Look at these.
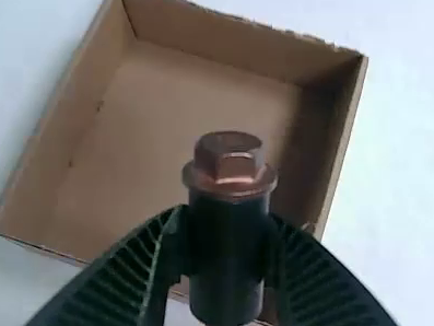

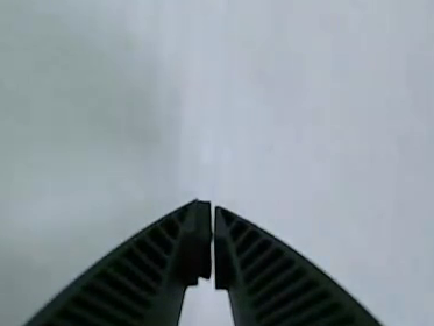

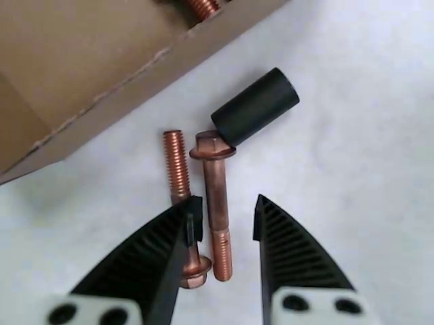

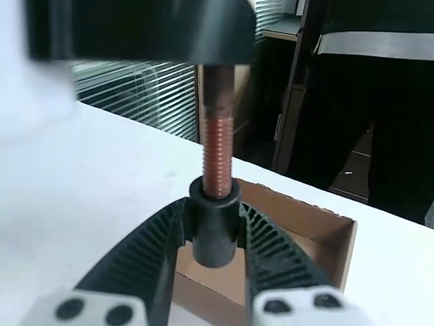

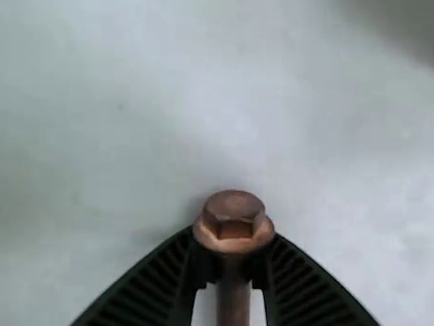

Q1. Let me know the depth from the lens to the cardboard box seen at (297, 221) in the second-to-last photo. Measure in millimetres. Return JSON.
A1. {"result_mm": 367}

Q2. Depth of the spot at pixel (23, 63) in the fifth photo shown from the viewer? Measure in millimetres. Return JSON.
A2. {"result_mm": 131}

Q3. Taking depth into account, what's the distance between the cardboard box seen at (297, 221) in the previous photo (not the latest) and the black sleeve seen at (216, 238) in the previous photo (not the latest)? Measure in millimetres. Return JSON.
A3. {"result_mm": 261}

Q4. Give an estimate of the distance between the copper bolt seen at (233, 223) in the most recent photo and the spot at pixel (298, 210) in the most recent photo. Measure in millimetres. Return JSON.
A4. {"result_mm": 33}

